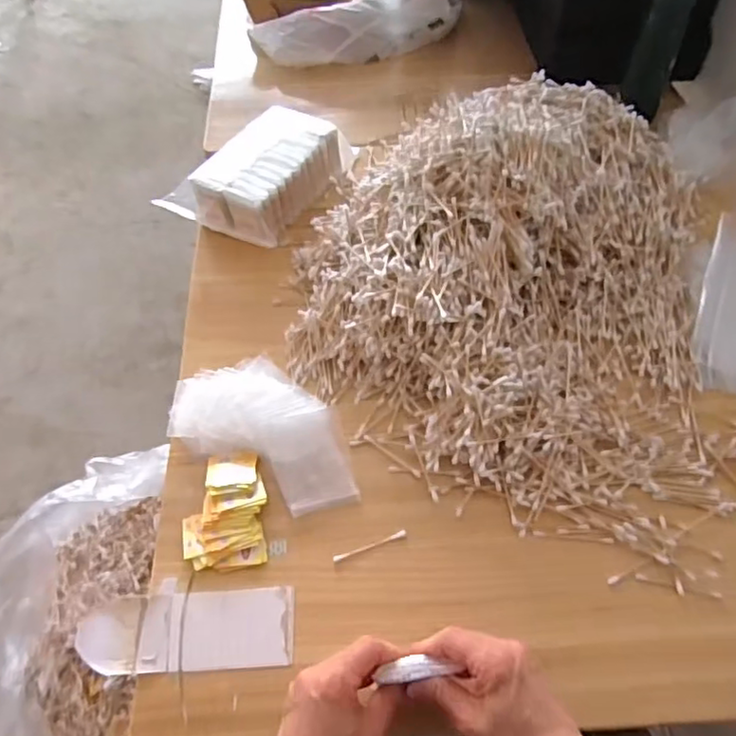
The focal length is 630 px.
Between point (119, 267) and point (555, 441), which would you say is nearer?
point (555, 441)

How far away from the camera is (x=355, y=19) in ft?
3.15

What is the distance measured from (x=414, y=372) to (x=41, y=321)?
1.04 m

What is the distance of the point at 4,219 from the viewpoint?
4.950 feet

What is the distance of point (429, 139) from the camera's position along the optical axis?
0.70 metres

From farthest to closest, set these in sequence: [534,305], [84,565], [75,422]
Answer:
[75,422] → [84,565] → [534,305]

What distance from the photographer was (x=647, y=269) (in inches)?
26.68

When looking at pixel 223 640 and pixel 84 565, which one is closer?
pixel 223 640

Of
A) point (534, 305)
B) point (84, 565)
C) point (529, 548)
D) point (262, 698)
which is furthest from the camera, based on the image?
point (84, 565)

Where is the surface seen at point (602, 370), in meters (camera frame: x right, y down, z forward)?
(0.233, 0.002, 0.628)

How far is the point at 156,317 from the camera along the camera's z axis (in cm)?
130.7

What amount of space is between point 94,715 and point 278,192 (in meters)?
0.71

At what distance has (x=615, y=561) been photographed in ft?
1.76

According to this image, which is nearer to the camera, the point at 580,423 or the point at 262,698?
the point at 262,698

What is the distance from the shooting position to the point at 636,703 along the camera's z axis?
1.607 feet

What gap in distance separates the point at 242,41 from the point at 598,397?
86.3cm

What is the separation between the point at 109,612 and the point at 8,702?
1.399ft

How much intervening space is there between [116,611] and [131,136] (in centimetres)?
154.2

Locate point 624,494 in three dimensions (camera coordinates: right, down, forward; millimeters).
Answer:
(227, 112, 564)

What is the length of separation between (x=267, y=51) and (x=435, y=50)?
11.06 inches

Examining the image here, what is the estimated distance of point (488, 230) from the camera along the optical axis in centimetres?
64.5

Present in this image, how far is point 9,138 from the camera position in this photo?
1707 millimetres

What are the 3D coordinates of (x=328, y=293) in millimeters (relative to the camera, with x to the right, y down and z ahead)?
(-42, -80, 668)
